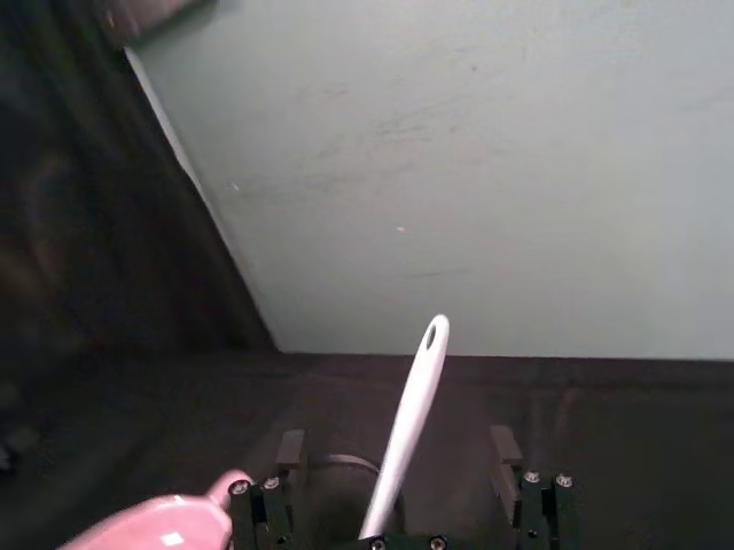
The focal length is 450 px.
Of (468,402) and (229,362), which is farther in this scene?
(229,362)

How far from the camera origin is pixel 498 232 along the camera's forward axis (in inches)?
27.80

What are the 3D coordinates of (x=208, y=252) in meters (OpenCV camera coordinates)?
(-0.332, -0.049, 0.947)

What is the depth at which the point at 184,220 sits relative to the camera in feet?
3.021

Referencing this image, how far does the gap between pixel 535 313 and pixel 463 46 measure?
0.426 m

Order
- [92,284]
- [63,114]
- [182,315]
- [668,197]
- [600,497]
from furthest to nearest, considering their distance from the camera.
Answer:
[182,315] → [92,284] → [63,114] → [668,197] → [600,497]

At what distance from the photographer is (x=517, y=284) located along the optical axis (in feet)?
2.417

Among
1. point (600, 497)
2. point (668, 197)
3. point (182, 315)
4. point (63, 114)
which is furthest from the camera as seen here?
point (182, 315)

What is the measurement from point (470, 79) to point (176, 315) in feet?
2.441

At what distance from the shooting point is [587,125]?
1.915 ft

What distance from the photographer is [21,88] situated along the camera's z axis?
759mm

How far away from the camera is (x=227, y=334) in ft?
3.331

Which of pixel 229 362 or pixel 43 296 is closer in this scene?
pixel 229 362

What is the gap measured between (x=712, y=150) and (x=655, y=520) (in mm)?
472

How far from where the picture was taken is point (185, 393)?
56.8 centimetres

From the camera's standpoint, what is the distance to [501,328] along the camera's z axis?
79.2 cm

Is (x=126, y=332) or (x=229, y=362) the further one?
(x=126, y=332)

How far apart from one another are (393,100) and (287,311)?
1.730 feet

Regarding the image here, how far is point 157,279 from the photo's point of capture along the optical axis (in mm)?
936

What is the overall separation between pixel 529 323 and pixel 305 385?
1.432 ft

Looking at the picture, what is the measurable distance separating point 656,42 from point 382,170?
39.3cm

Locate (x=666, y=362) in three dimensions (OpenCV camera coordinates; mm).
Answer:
(243, 70, 363)

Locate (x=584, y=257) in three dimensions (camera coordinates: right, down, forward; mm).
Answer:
(324, -28, 669)
